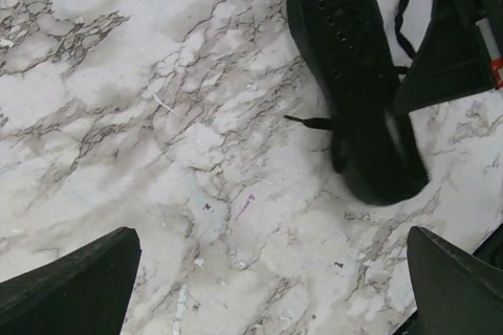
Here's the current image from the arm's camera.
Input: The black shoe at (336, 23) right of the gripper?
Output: Yes.
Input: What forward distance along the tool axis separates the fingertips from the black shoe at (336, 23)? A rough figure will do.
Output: 29 cm.
